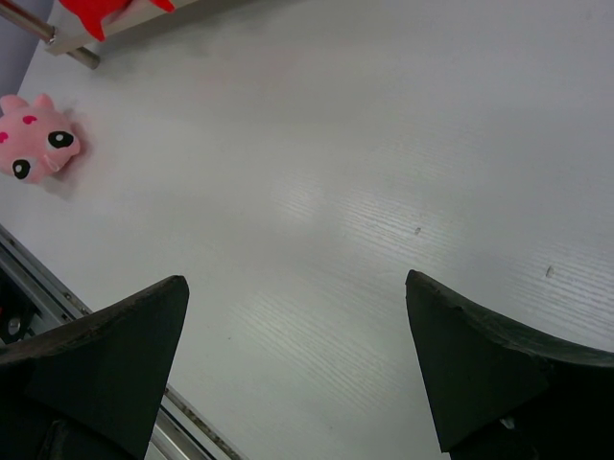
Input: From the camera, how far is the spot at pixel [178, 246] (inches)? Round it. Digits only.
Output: 16
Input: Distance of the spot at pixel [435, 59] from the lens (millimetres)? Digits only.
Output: 314
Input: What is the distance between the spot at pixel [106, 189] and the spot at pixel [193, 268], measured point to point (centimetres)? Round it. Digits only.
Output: 21
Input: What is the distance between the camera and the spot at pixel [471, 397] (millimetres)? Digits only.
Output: 89
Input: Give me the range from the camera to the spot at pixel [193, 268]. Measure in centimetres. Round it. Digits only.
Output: 40
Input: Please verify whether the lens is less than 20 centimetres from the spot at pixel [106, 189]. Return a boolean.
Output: False
